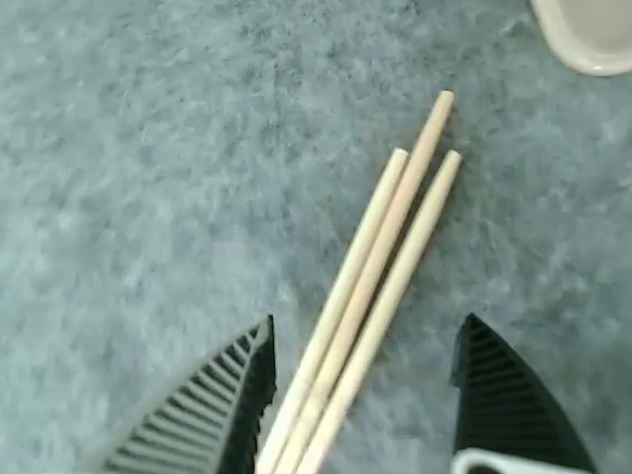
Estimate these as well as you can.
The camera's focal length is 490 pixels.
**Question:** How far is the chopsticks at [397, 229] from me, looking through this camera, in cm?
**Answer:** 14.9 centimetres.

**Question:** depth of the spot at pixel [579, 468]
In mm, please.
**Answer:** 71 millimetres.

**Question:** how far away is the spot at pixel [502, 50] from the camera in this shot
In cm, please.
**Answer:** 14.4 centimetres.

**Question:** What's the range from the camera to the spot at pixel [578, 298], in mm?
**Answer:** 139 millimetres.

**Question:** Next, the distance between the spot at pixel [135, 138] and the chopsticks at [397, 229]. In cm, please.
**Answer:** 9.2 centimetres.

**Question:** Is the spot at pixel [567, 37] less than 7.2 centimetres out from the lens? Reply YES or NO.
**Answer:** NO.

